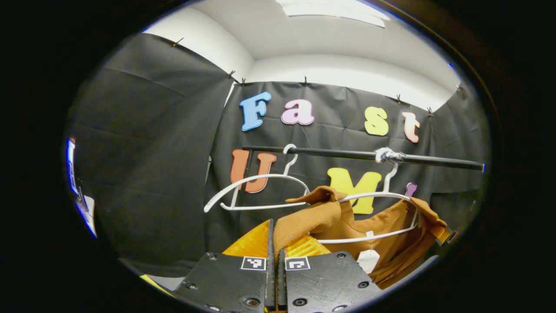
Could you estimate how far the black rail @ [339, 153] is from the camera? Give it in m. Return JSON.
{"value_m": 0.258}
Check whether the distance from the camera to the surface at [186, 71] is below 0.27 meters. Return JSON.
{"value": false}
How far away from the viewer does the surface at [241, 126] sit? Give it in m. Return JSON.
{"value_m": 0.977}
